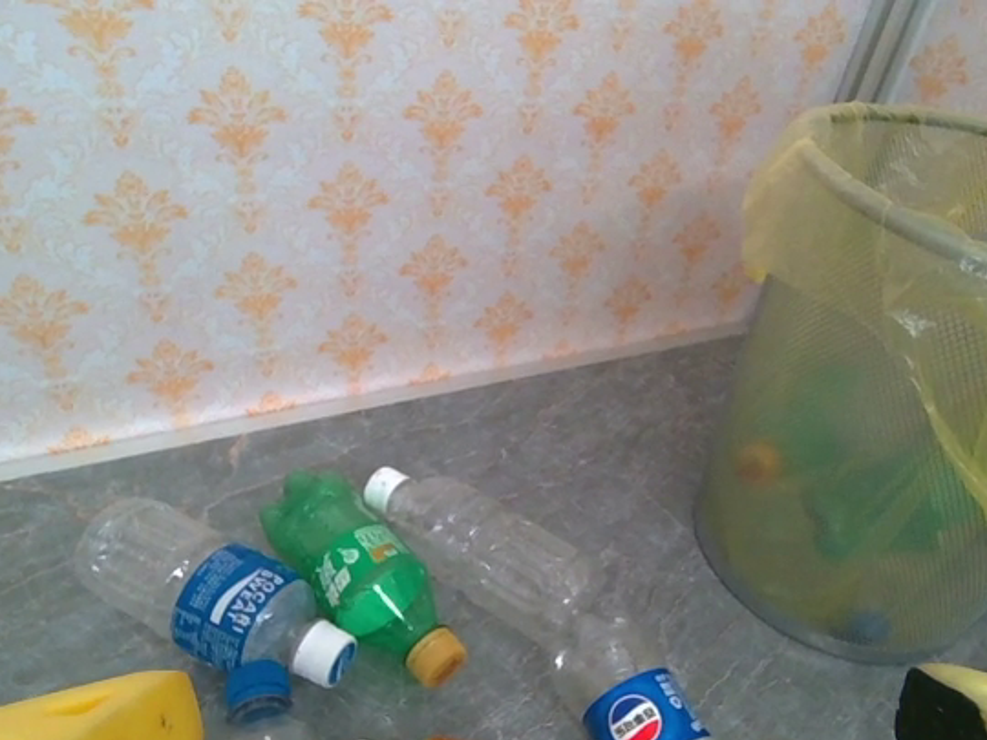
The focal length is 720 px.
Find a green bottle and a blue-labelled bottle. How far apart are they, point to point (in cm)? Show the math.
Green bottle: at (371, 585), depth ≈ 40.1 cm
Blue-labelled bottle: at (231, 603), depth ≈ 37.1 cm
Gap in the image plane ≈ 6.7 cm
Depth gap = 40.1 - 37.1 = 3.0 cm
Straight-line distance = sqrt(gap in the image plane^2 + depth gap^2) = sqrt(6.7^2 + 3.0^2) = 7.3 cm
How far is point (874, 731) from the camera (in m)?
0.437
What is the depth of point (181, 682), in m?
0.094
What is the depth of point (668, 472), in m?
0.593
